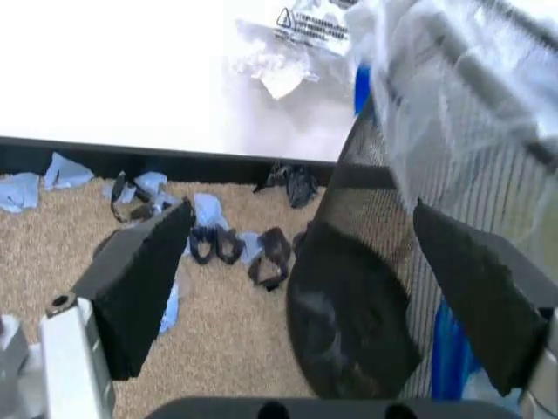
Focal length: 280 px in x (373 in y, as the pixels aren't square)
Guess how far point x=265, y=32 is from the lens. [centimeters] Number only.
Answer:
35
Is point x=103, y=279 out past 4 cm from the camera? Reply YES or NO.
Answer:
YES
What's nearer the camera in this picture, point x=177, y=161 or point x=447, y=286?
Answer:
point x=447, y=286
